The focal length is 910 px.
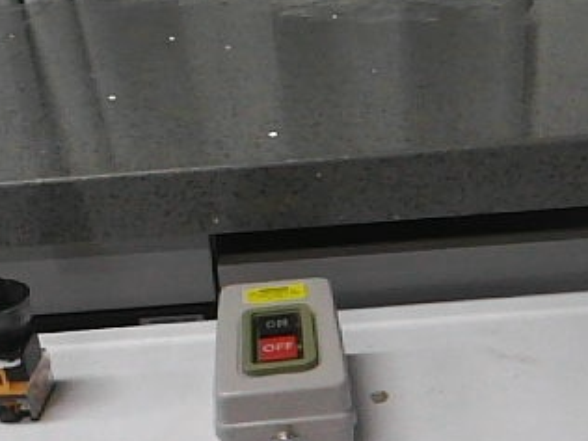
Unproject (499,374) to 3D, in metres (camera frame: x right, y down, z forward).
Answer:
(0.103, 0.078, 0.461)

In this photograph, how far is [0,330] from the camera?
0.430m

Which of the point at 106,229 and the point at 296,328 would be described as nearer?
the point at 296,328

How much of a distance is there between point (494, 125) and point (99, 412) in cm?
26.6

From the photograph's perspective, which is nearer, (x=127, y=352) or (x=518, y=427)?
(x=518, y=427)

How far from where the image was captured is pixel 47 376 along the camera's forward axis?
466mm

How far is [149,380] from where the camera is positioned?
0.478 meters

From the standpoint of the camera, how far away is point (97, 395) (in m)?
0.468

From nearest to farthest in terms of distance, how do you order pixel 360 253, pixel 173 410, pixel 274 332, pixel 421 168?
pixel 274 332 < pixel 173 410 < pixel 421 168 < pixel 360 253

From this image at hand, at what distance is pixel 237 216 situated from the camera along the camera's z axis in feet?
1.645

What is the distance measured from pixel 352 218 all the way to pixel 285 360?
13.2 centimetres

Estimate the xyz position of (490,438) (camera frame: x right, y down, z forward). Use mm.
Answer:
(89, 99, 413)

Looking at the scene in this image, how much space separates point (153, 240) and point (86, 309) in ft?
0.209

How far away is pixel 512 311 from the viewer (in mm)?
520

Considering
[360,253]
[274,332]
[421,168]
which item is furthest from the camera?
[360,253]

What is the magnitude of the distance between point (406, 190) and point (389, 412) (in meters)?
0.124

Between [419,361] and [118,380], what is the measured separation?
0.159m

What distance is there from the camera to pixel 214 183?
1.618 feet

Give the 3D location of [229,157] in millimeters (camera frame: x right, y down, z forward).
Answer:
(-35, -35, 506)

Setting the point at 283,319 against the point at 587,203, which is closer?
the point at 283,319

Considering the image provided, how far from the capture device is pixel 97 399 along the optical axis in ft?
1.524

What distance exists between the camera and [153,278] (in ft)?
1.754
